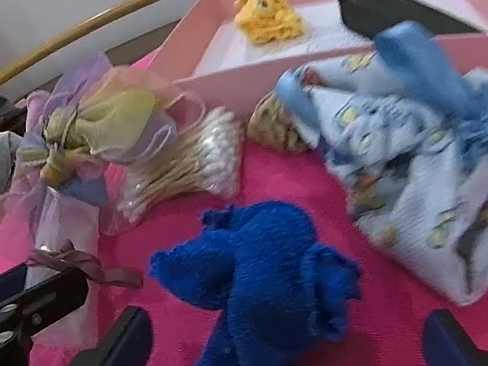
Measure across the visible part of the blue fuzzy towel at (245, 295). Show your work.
Actual span ~ 5.6 cm
Opposite edges: (190, 238), (303, 355)
Span in pixels = sqrt((303 - 190)**2 + (355 - 238)**2) = 163 px
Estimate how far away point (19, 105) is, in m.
1.274
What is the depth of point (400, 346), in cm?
13.7
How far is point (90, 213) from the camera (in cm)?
18.9
